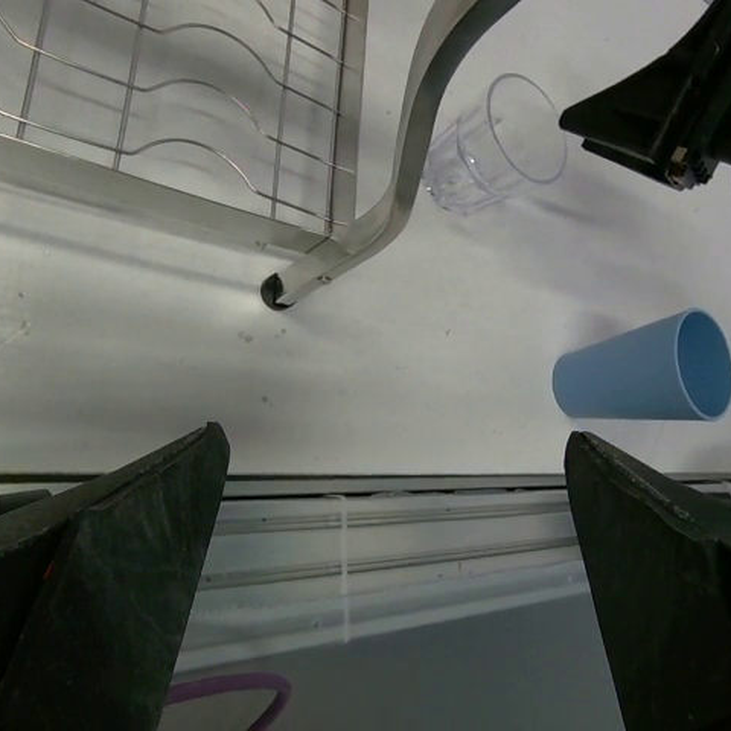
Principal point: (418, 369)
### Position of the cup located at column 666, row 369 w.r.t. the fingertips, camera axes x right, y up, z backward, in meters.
(0.189, 0.018, -0.288)

